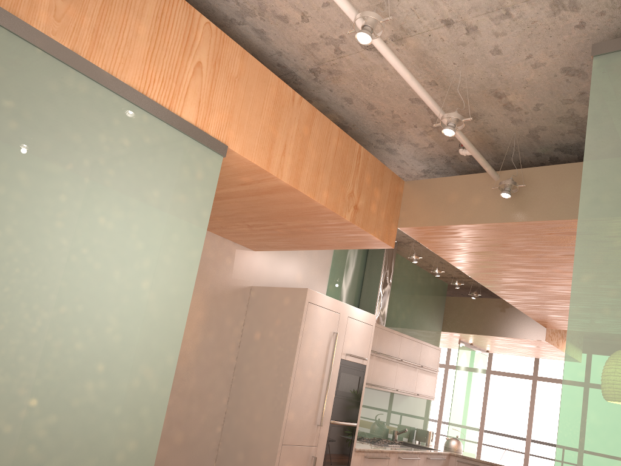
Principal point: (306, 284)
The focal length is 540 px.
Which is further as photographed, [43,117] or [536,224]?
[536,224]

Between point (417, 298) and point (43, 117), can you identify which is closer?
point (43, 117)

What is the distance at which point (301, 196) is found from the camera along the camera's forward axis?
11.4ft

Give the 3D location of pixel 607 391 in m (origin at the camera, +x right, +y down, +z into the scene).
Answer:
(1.23, 0.44, 2.19)

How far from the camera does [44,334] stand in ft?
7.16

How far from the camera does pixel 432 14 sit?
8.99 ft

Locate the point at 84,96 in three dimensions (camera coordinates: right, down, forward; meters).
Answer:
(-0.95, -0.80, 2.29)

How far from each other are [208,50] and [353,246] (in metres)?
2.07

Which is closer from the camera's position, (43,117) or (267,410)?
(43,117)

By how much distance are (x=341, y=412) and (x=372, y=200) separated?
7.38ft

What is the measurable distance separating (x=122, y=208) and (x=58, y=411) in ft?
3.01

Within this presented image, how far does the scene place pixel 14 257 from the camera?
2.09m

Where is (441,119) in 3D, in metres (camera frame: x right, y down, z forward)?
(0.74, -0.91, 2.94)

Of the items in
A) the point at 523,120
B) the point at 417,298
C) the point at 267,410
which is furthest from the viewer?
the point at 417,298

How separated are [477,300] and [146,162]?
6.67 metres

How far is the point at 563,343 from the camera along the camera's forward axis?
8179mm

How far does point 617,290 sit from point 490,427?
10542 millimetres

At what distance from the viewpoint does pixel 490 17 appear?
8.82 ft

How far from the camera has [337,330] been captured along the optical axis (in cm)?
516

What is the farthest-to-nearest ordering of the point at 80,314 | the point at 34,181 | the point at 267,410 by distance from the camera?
the point at 267,410 → the point at 80,314 → the point at 34,181

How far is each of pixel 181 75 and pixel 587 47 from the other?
2.09 m

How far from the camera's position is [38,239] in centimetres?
216

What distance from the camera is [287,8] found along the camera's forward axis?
2.90 m
